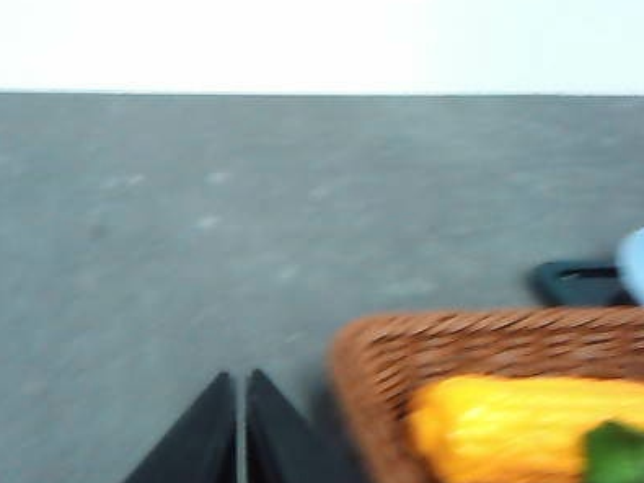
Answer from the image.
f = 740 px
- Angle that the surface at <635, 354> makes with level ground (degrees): 63 degrees
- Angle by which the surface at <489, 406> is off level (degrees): 21 degrees
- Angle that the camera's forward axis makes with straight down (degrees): 60 degrees
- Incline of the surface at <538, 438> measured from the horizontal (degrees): 45 degrees
